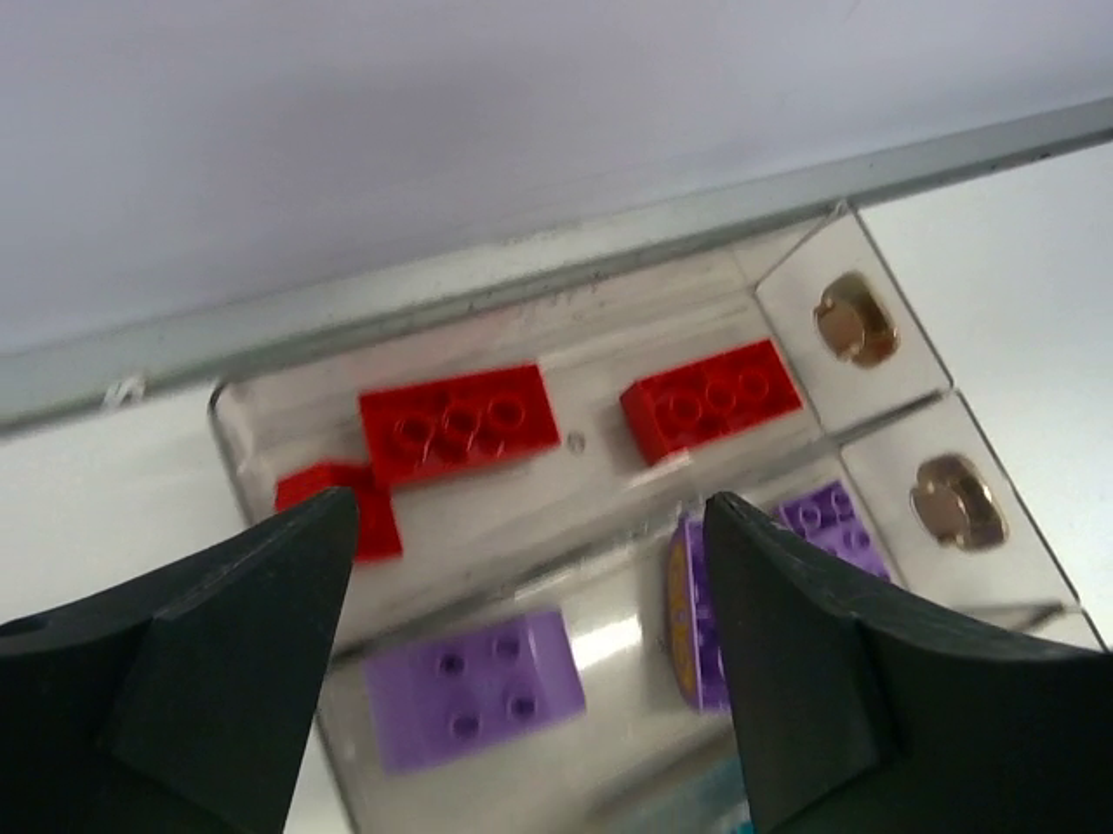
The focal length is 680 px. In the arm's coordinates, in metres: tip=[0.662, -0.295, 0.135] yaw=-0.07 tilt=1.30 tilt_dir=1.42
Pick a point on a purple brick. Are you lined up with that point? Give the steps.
Purple brick: at (449, 695)
Spot straight below the gripper: (455, 580)
Offset right in the image ≈ -0.005 m
Offset up in the image ≈ -0.037 m
Image right, in the arm's axes = (cos(yaw), sin(yaw)) = (cos(-0.07), sin(-0.07)) = (0.998, -0.070)
Image up, in the arm's axes = (-sin(yaw), cos(yaw)) = (0.070, 0.998)
Move = offset right × image right + offset up × image up = -0.005 × (0.998, -0.070) + (-0.037) × (0.070, 0.998) = (-0.008, -0.037) m
Target = tip + move = (0.662, -0.295) + (-0.008, -0.037) = (0.654, -0.332) m
Length of the move = √((-0.008)² + (-0.037)²) = 0.038 m
Lined up (within 0.02 m)? 0.038 ≥ 0.02, so no
